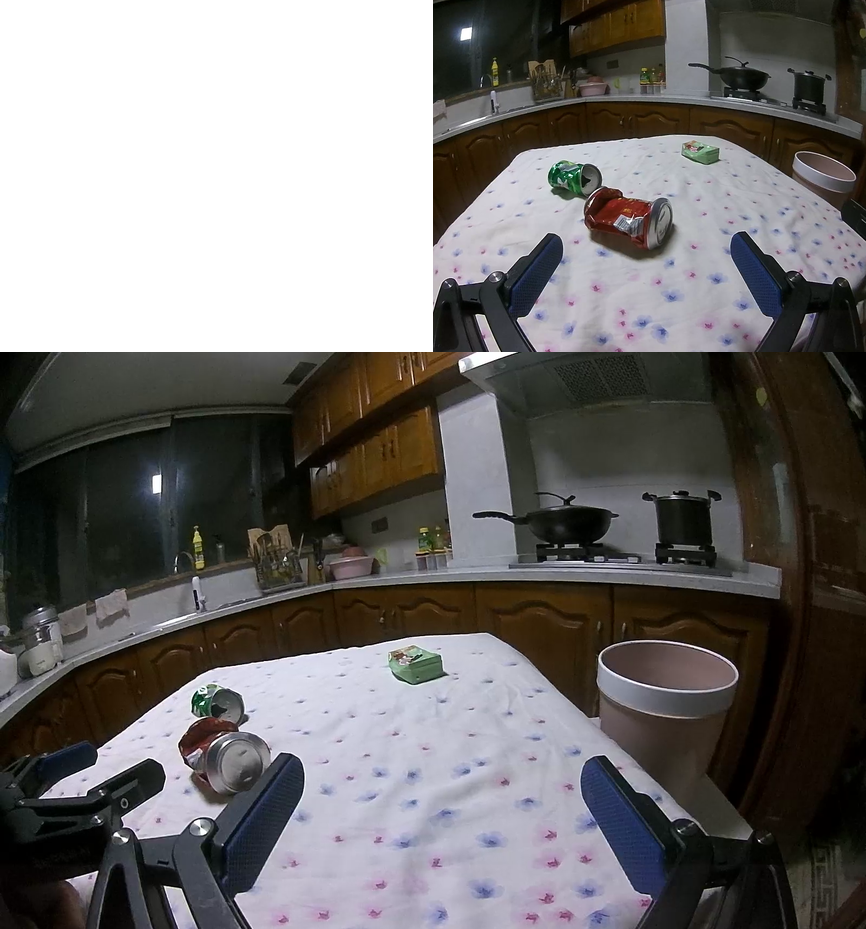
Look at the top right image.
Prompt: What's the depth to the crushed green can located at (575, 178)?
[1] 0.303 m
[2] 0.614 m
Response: [1]

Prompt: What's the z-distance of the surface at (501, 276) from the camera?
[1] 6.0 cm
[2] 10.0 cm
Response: [1]

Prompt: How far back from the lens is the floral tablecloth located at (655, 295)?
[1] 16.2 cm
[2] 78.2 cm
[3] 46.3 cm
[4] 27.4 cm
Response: [1]

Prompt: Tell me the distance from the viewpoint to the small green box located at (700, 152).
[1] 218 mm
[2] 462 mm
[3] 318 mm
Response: [2]

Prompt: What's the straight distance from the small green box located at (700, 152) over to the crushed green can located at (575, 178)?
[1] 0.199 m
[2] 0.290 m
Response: [2]

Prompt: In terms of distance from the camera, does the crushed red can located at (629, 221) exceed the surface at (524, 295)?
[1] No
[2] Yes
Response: [2]

